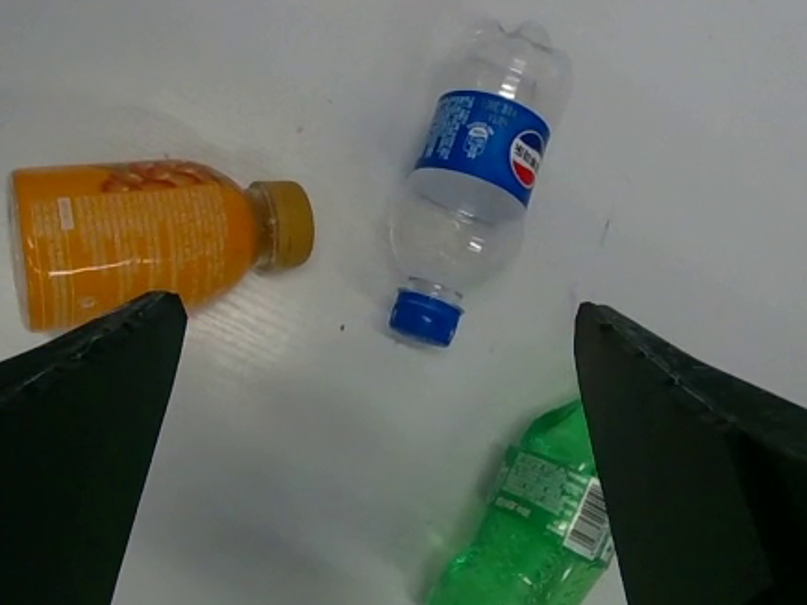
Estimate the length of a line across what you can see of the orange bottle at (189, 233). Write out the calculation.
Real span ≈ 11.5 cm
Edges: (15, 252), (311, 220)
Apparent span = √((311 - 15)² + (252 - 220)²) = 298 px
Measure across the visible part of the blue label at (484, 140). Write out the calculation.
Real span ≈ 5.2 cm
Edges: (434, 123), (541, 160)
Apparent span = √((541 - 434)² + (160 - 123)²) = 113 px
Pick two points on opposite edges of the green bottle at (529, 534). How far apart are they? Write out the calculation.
Real span ≈ 5.4 cm
Edges: (487, 512), (602, 573)
Apparent span = √((602 - 487)² + (573 - 512)²) = 130 px
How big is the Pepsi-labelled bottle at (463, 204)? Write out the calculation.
Real span ≈ 15.9 cm
Edges: (418, 341), (522, 25)
Apparent span = √((522 - 418)² + (341 - 25)²) = 333 px
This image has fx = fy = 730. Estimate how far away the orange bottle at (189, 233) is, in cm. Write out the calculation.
Depth = focal length × real span / apparent span = 730 × 11.5 / 298 = 28.2 cm
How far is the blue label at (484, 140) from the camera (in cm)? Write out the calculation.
Depth = focal length × real span / apparent span = 730 × 5.2 / 113 = 33.6 cm
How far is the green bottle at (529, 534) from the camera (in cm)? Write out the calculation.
Depth = focal length × real span / apparent span = 730 × 5.4 / 130 = 30.3 cm
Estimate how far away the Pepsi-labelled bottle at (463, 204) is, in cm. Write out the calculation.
Depth = focal length × real span / apparent span = 730 × 15.9 / 333 = 34.9 cm
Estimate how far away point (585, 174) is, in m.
0.399
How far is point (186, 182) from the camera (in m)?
0.283
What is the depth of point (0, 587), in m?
0.085
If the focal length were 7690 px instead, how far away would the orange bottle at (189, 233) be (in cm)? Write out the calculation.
Depth = focal length × real span / apparent span = 7690 × 11.5 / 298 = 296.8 cm
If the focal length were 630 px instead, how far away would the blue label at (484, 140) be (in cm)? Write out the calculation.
Depth = focal length × real span / apparent span = 630 × 5.2 / 113 = 29.0 cm
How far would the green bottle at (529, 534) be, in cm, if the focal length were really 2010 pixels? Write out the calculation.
Depth = focal length × real span / apparent span = 2010 × 5.4 / 130 = 83.5 cm
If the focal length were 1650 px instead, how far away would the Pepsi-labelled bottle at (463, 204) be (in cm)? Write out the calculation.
Depth = focal length × real span / apparent span = 1650 × 15.9 / 333 = 78.8 cm
